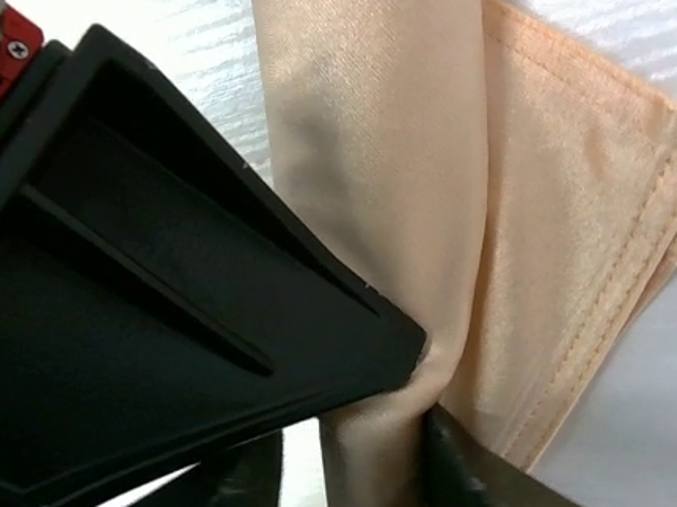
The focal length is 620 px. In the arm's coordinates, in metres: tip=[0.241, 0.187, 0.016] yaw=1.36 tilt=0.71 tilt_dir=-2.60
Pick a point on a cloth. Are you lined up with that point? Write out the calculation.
Cloth: at (486, 168)
Spot straight below the gripper: (352, 419)
Offset right in the image ≈ 0.027 m
Offset up in the image ≈ 0.059 m
Image right, in the arm's axes = (cos(yaw), sin(yaw)) = (cos(1.36), sin(1.36)) = (0.209, 0.978)
Image up, in the arm's axes = (-sin(yaw), cos(yaw)) = (-0.978, 0.209)
Move = offset right × image right + offset up × image up = 0.027 × (0.209, 0.978) + 0.059 × (-0.978, 0.209) = (-0.052, 0.039) m
Target = tip + move = (0.241, 0.187) + (-0.052, 0.039) = (0.189, 0.226) m
Distance to move = √((-0.052)² + 0.039²) = 0.065 m
Lined up (within 0.02 m)? 0.065 ≥ 0.02, so no
